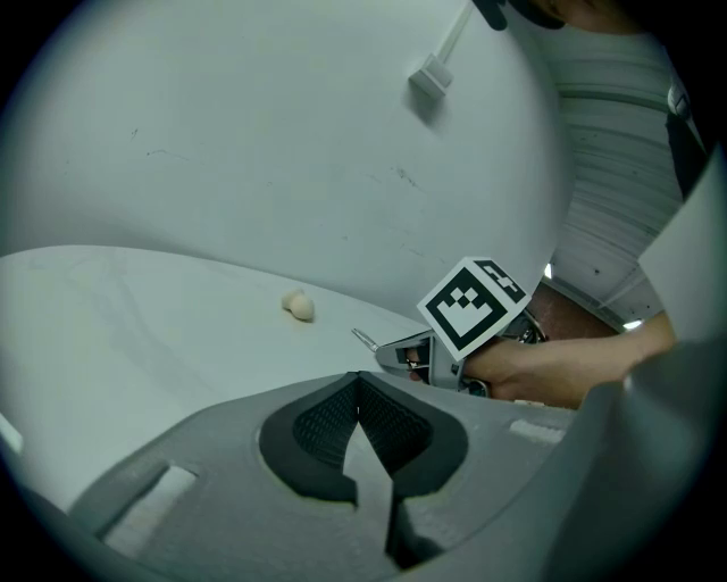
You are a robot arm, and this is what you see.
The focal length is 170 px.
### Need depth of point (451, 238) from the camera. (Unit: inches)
Maybe 19.8 inches.

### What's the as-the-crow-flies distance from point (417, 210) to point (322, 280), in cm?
That's roughly 30.1 centimeters.

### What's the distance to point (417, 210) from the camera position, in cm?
The depth is 41.1 centimeters.

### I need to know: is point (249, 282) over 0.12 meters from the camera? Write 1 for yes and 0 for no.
1

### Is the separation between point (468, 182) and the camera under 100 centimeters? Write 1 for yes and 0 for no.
1

